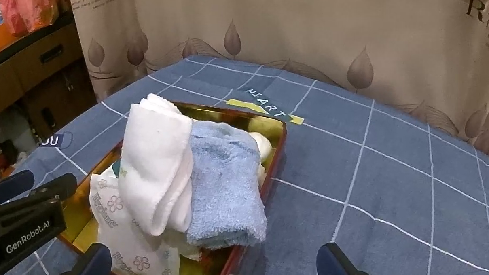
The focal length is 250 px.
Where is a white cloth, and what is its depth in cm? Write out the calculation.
Position in the image: (155, 188)
Endpoints: (153, 235), (158, 96)
Apparent size = sqrt((158 - 153)**2 + (235 - 96)**2) = 139 px
True size ~ 9.1 cm
Distance = focal length * true size / apparent size = 250 * 9.1 / 139 = 16.4 cm
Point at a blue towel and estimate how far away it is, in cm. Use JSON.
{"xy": [227, 204], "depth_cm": 16.4}
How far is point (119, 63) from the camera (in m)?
0.69
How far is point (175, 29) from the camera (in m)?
0.56
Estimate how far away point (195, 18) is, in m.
0.52
